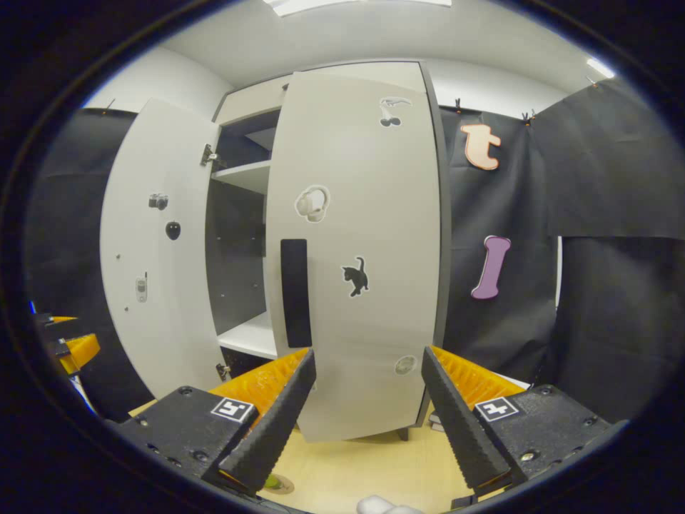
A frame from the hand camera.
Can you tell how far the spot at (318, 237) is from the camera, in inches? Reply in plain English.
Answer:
From the lens, the spot at (318, 237) is about 11.8 in away.
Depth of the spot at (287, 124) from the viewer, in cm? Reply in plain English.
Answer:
Seen from the camera, the spot at (287, 124) lies at a depth of 27.4 cm.
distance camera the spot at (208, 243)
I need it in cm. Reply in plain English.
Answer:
The spot at (208, 243) lies at roughly 46.5 cm from the camera.
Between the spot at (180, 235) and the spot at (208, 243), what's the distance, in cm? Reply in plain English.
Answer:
distance from the spot at (180, 235) to the spot at (208, 243) is roughly 9.1 cm
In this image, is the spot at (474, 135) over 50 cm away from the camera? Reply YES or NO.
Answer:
YES
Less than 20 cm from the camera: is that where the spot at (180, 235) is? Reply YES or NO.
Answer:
NO
